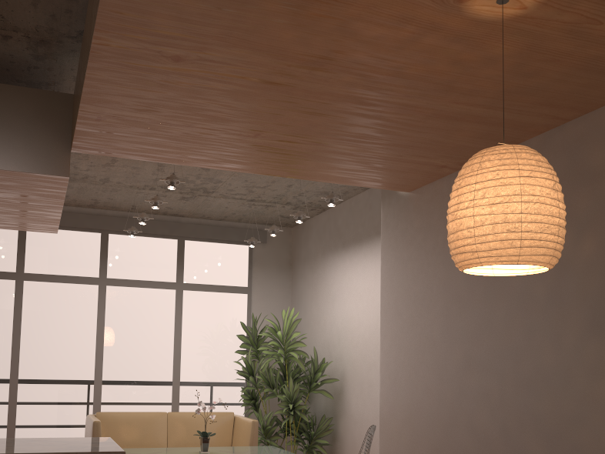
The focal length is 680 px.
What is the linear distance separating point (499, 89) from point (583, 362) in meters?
1.49

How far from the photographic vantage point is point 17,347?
26.9 ft

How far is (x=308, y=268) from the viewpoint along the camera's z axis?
30.2 ft

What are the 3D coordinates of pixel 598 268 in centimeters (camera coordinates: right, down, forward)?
(154, 22, 362)

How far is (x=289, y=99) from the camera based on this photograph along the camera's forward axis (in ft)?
12.0

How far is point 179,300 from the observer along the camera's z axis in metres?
9.07

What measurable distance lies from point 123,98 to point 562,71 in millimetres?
2181

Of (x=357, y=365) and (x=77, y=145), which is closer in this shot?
(x=77, y=145)

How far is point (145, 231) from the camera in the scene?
29.6 feet

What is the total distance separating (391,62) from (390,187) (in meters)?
2.18

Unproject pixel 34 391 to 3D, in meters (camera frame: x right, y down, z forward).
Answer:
(-3.35, 2.04, 8.16)

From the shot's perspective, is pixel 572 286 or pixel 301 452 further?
pixel 301 452

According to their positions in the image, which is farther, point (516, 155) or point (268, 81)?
point (268, 81)

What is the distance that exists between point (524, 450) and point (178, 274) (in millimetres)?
6021

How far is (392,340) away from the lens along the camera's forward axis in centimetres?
550

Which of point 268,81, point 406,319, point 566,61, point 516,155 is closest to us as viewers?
point 516,155

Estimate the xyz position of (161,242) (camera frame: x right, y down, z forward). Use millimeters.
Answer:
(-1908, 213, 9128)

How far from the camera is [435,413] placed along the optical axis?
15.8ft

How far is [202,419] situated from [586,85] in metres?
5.69

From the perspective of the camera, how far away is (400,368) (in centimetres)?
533

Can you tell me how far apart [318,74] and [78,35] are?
1781 millimetres

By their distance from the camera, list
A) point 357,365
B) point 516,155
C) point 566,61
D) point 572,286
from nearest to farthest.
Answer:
point 516,155 < point 566,61 < point 572,286 < point 357,365

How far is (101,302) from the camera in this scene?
28.5 ft
